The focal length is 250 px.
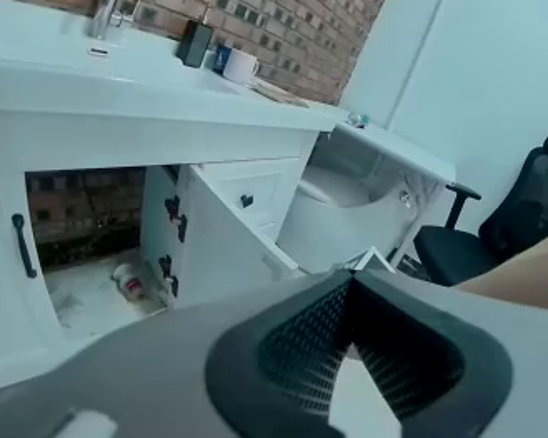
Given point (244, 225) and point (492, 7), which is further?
point (492, 7)

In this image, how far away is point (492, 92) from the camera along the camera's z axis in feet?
2.84

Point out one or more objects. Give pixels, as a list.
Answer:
- open cabinet (94, 238)

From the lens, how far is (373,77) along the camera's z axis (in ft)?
4.24

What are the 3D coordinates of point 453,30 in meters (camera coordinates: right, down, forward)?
(0.948, -1.013, 0.881)

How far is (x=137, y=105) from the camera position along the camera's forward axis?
0.30 m

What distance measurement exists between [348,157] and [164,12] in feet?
4.12

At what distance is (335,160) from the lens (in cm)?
157.5

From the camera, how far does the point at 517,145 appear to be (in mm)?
864

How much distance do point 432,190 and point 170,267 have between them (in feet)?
2.96

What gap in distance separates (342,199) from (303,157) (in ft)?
1.41

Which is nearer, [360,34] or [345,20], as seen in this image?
[345,20]

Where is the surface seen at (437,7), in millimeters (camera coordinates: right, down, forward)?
(876, -1189, 890)

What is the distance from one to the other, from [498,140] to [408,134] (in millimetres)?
516

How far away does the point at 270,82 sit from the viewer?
1.04 metres

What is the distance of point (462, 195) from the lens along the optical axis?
0.92m

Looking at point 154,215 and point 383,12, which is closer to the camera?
point 154,215

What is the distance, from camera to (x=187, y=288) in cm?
60.7
